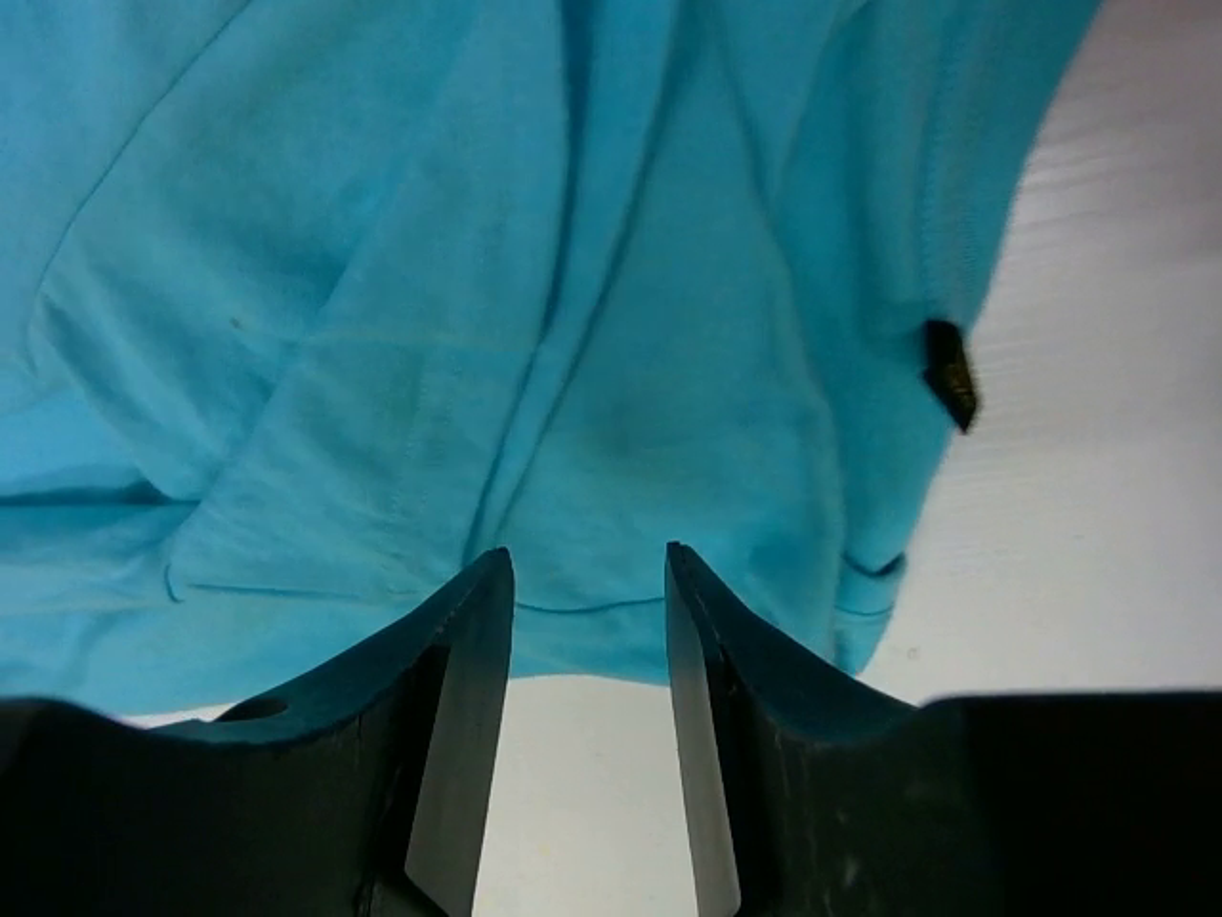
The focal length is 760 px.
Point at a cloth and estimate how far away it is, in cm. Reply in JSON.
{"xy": [384, 287], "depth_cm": 16.2}
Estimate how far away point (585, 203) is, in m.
0.150
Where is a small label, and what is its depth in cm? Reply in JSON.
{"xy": [948, 377], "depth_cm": 14.8}
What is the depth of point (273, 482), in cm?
17.8
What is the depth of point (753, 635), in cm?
9.6
